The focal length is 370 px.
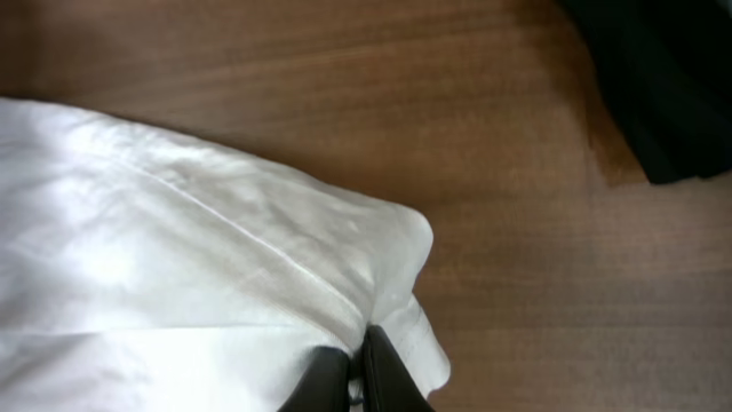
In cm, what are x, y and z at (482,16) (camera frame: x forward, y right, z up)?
(21.7, 7.1, 11.1)

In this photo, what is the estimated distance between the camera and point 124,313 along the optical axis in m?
0.221

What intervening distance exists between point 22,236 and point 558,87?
349mm

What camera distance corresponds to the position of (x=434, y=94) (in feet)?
0.720

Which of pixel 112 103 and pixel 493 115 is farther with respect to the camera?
pixel 112 103

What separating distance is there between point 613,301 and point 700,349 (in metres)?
0.047

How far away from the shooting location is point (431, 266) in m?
0.215

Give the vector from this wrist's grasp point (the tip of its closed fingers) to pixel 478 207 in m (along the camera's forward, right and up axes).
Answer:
(0.118, 0.067, 0.033)

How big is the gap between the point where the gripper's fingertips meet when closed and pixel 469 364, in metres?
0.141

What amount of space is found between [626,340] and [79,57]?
387 millimetres

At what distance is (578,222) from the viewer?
0.204 metres

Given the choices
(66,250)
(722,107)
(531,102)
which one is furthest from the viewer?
(66,250)

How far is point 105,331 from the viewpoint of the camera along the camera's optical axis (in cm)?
22.4

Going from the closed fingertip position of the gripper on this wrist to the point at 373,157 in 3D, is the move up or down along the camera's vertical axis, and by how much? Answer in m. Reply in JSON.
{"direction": "up", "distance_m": 0.063}

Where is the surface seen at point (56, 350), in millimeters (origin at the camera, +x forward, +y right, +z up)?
(231, -193, -92)

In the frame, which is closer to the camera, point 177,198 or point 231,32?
point 177,198

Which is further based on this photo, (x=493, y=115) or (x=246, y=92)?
(x=246, y=92)

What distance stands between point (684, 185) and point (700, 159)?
0.121 feet

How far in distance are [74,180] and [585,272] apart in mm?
316

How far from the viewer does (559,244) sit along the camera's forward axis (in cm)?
20.5

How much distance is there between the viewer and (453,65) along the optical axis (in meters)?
0.218

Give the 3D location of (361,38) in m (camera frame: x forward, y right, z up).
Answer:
(0.227, 0.000, 0.102)

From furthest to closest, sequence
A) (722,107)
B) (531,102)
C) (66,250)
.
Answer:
(66,250) → (531,102) → (722,107)

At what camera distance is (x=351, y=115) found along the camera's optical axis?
0.741 ft

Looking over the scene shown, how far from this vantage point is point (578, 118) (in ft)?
0.679

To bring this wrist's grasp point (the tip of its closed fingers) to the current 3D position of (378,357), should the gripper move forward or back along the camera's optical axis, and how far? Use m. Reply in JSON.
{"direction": "back", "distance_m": 0.023}

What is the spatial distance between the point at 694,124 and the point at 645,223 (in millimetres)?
58
